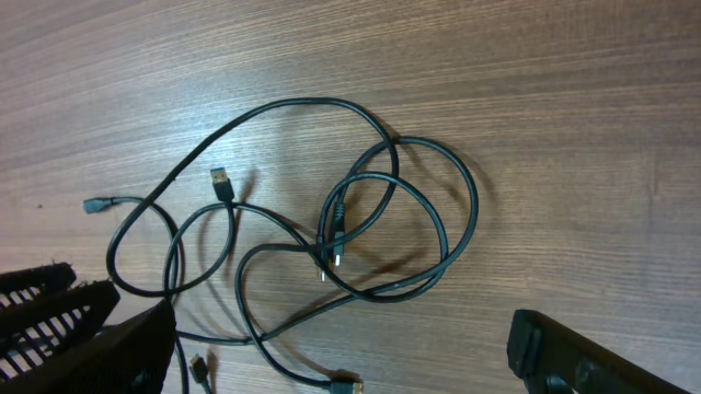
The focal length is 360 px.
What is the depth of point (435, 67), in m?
0.277
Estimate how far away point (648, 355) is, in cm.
24.4
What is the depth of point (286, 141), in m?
0.319
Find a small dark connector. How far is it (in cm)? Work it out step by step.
Pixel: (220, 180)
Edges: (216, 168), (228, 203)
Size in pixels = sqrt((228 - 216)^2 + (203 - 168)^2) = 37 px
Actual size: about 3.5 cm
Depth = focal length * actual size / size in pixels = 360 * 3.5 / 37 = 34.1 cm
